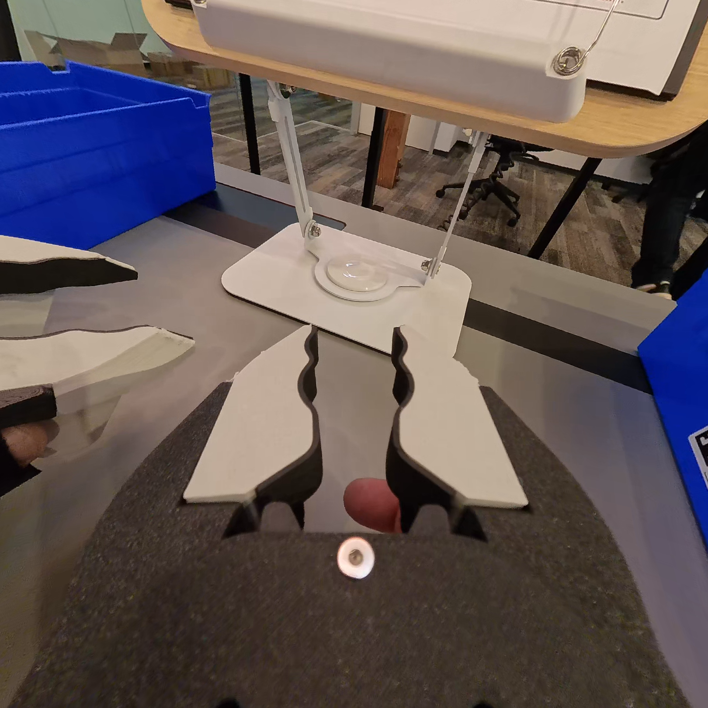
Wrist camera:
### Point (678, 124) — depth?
Close to 13.6 cm.

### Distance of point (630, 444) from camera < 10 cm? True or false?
False.

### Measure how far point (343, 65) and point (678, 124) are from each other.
16.3 cm or so.

